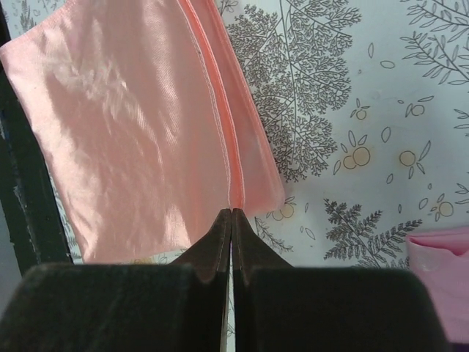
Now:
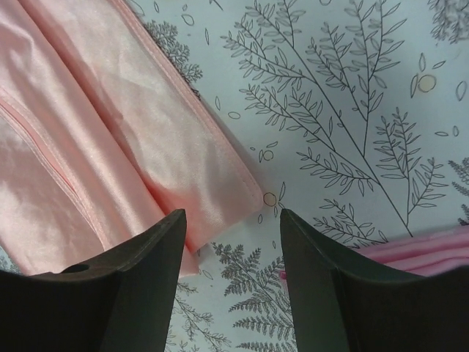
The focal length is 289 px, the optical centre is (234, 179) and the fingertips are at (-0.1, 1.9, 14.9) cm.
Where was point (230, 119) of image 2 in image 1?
[381, 69]
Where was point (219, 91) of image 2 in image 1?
[376, 38]
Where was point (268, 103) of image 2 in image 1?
[433, 53]
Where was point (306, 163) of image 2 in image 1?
[463, 123]
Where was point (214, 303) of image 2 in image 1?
[309, 265]
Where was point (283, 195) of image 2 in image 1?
[425, 155]
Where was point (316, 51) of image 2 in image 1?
out of view
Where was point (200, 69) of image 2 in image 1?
[359, 13]
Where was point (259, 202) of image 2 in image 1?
[394, 160]
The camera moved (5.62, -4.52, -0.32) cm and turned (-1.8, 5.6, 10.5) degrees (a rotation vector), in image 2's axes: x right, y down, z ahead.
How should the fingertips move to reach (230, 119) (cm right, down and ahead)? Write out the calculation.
Match in image 1: (381, 69)
Lens distortion: small
Without the rotation = (381, 69) rotated by (1.8, -5.6, -10.5) degrees = (327, 41)
Shift in x = 327 - 230 = 97 px
Pixels from centre = 327 - 234 = 93 px
Depth = (focal length * move right - pixels from centre * move ahead) / shift = (289 * 5.62 - 93 * (-0.32)) / 97 = (1624.18 - (-29.76)) / 97 = 1653.94 / 97 = 17.1 cm
Right of the camera = (x - centre x) * depth / focal length = (230 - 234) * 17.1 / 289 = -0.2 cm
Down from the camera = (y - centre y) * depth / focal length = (119 - 179) * 17.1 / 289 = -3.6 cm
Offset = (right, down, depth) - fingertips = (-0.2, -3.6, 17.1) - (-0.1, 1.9, 14.9) = (-0.1, -5.5, 2.2) cm
Would the fingertips close on that exact spot? no
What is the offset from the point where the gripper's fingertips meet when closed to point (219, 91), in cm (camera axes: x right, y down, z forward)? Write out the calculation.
Match in image 1: (376, 38)
Lens distortion: small
Without the rotation = (376, 38) rotated by (1.8, -5.6, -10.5) degrees = (317, 12)
Shift in x = 317 - 219 = 98 px
Pixels from centre = 317 - 234 = 83 px
Depth = (focal length * move right - pixels from centre * move ahead) / shift = (289 * 5.62 - 83 * (-0.32)) / 98 = (1624.18 - (-26.56)) / 98 = 1650.74 / 98 = 16.8 cm
Right of the camera = (x - centre x) * depth / focal length = (219 - 234) * 16.8 / 289 = -0.9 cm
Down from the camera = (y - centre y) * depth / focal length = (91 - 179) * 16.8 / 289 = -5.1 cm
Offset = (right, down, depth) - fingertips = (-0.9, -5.1, 16.8) - (-0.1, 1.9, 14.9) = (-0.8, -7.0, 1.9) cm
Would the fingertips close on that exact spot? no
